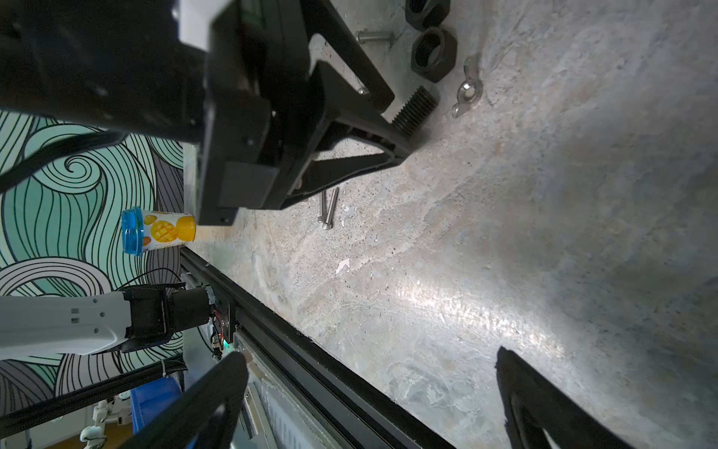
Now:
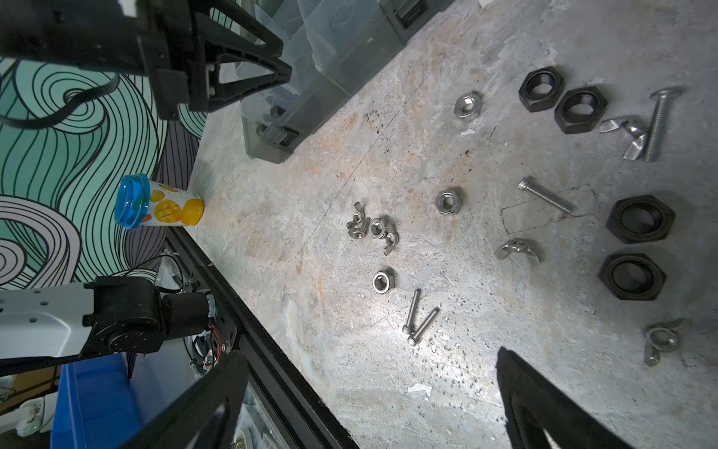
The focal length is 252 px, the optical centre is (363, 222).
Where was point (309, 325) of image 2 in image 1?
[270, 266]
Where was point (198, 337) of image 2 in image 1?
[212, 329]
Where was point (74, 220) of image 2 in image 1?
[100, 266]
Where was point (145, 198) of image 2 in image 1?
[139, 222]
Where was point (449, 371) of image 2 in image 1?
[356, 235]
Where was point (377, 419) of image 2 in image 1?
[324, 313]
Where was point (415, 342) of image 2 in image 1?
[331, 228]
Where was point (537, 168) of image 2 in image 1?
[368, 18]
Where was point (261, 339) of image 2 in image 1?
[247, 301]
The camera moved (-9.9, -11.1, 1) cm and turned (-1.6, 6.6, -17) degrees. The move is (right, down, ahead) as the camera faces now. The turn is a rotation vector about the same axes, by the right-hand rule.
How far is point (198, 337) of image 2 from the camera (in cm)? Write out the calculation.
Same point in image 1: (212, 329)
Lens distortion: small, but non-square pixels can throw off triangulation
Estimated depth ≈ 43.6 cm
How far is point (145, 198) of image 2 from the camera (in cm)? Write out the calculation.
Same point in image 1: (139, 222)
Lens distortion: small
Corrected for the turn = (139, 222) rotated by (1.6, -6.6, 17) degrees = (93, 136)
Parallax in y = 136 - 198 = -62 px
Pixels from centre = 136 - 222 = -86 px
Depth = (focal length × move down - pixels from centre × move ahead) / parallax = (252 × (-11.1) - (-86) × 1) / (-62) = (-2797.2 - (-86)) / (-62) = -2711.2 / (-62) = 43.7 cm
